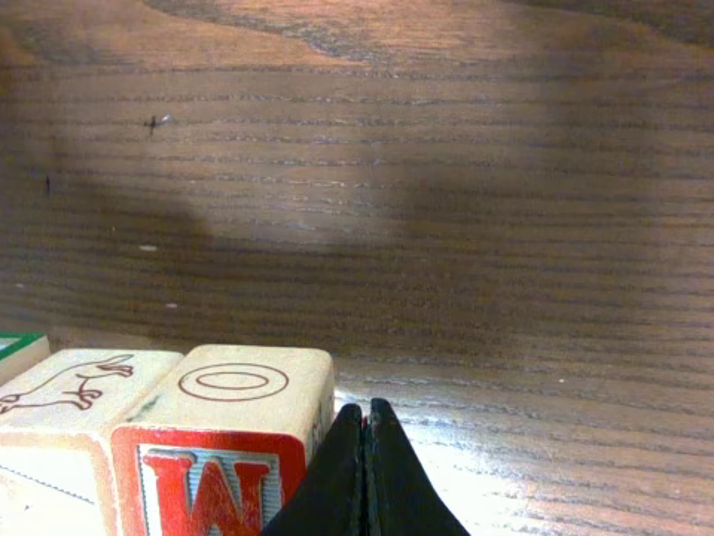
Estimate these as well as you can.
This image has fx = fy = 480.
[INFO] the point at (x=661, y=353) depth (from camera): 4.6 in
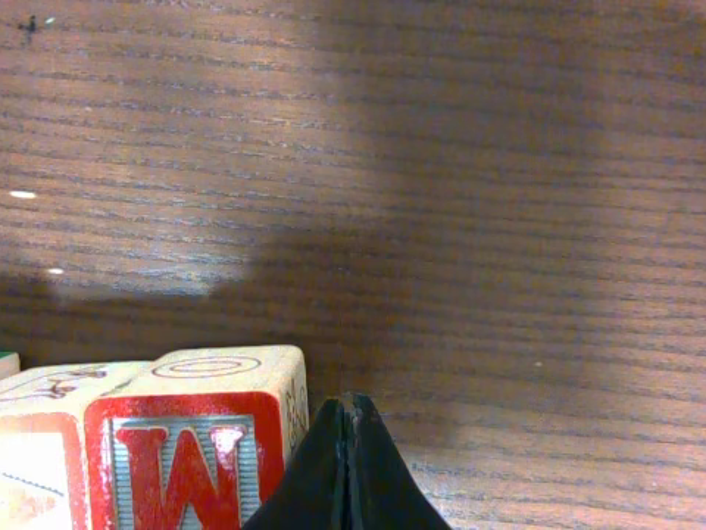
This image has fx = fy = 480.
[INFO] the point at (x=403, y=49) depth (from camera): 4.0 in
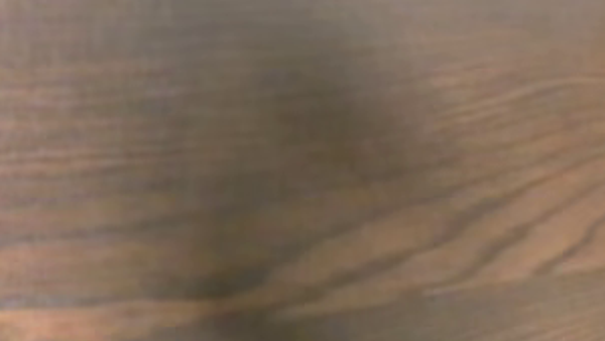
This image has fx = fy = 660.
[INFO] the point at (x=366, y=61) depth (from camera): 14.4 in
